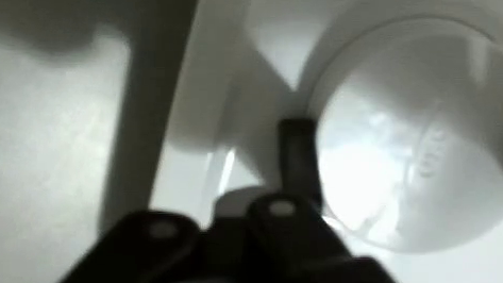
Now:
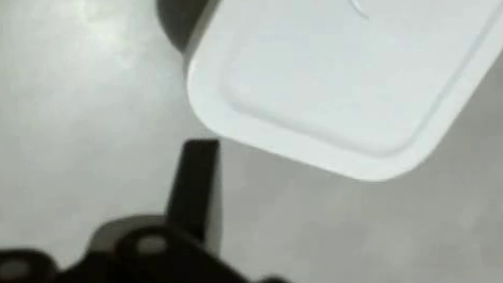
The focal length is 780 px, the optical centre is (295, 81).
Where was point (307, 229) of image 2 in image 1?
out of view
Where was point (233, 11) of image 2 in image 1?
hidden
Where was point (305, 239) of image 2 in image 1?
out of view
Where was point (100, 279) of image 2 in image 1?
on the gripper
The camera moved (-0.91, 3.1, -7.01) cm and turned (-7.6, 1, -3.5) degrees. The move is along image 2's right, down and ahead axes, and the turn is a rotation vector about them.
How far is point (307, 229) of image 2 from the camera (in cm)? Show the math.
In image 1: out of view, so can't triangulate
Depth ≈ 34.3 cm
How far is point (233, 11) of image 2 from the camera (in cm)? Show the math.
In image 1: hidden, so can't triangulate
Depth ≈ 26.1 cm
